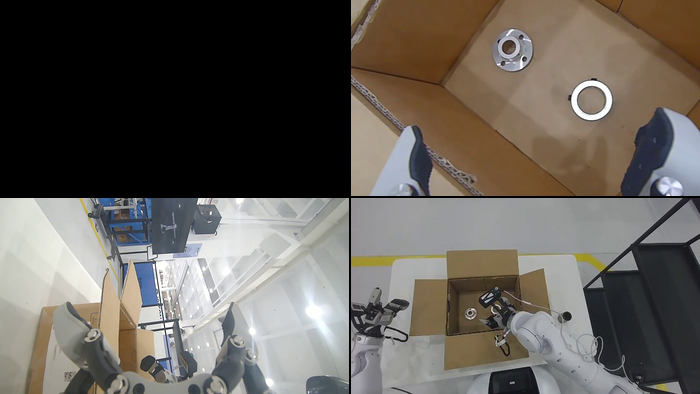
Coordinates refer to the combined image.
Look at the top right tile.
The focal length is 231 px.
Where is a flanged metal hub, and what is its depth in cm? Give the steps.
Pixel: (512, 49)
Edge pixels: (506, 71), (520, 29)
Span in pixels = √((520 - 506)² + (71 - 29)²) = 44 px
True span ≈ 5.8 cm
Depth = focal length · true span / span in pixels = 231 · 5.8 / 44 = 30.4 cm
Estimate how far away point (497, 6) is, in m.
0.319
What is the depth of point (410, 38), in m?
0.234
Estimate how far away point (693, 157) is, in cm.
7.6
